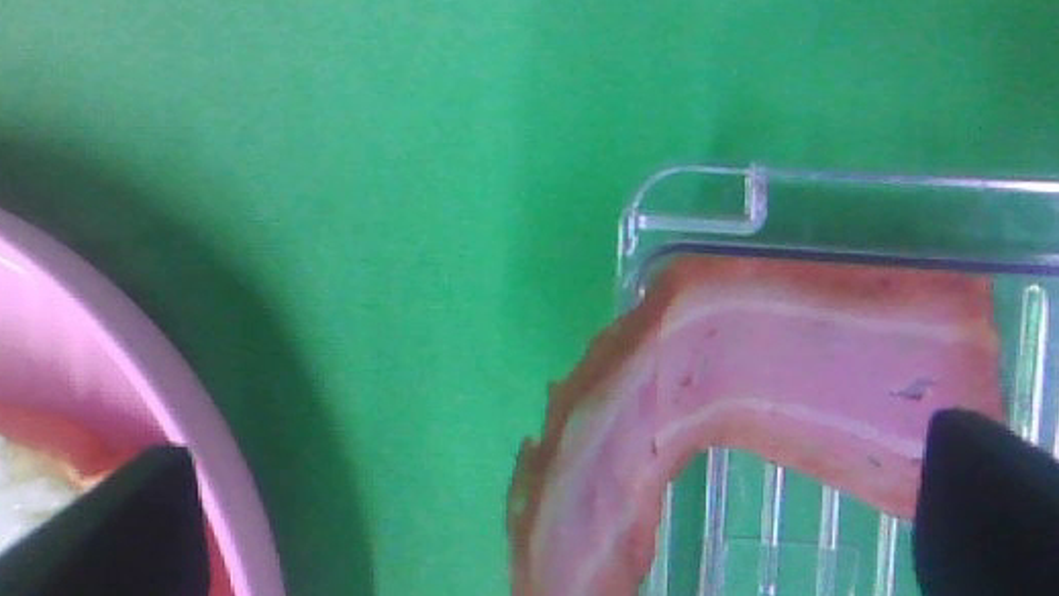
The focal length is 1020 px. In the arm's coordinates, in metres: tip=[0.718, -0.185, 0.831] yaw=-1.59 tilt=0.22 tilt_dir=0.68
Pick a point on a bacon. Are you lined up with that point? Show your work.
Bacon: pixel (786, 376)
Where the gripper would land: (543, 496)
Offset right in the picture ≈ 0.037 m
Offset up in the picture ≈ -0.007 m (measured in the arm's xy plane; from this camera angle, the point appears above the landing spot)
Picture right, in the arm's axes = (cos(yaw), sin(yaw)) = (cos(-1.59), sin(-1.59)) = (-0.019, -1.000)
Picture up, in the arm's axes = (-sin(yaw), cos(yaw)) = (1.000, -0.019)
Move = offset right × picture right + offset up × picture up = 0.037 × (-0.019, -1.000) + (-0.007) × (1.000, -0.019) = (-0.008, -0.037) m
Goal = tip + move = (0.718, -0.185) + (-0.008, -0.037) = (0.710, -0.222) m
Length of the move = √((-0.008)² + (-0.037)²) = 0.038 m
Lined up (within 0.02 m)? 0.038 ≥ 0.02, so no
